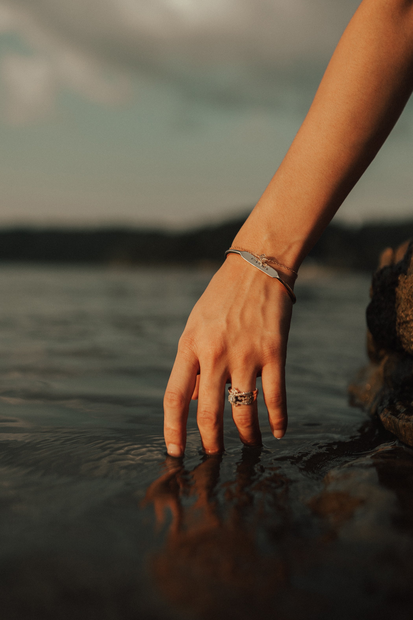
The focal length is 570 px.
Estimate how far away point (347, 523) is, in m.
0.339
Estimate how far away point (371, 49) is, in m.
0.422
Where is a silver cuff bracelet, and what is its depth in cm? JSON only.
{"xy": [263, 269], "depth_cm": 43.8}
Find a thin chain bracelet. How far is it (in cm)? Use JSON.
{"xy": [263, 258], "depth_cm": 44.5}
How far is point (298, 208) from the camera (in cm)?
44.4
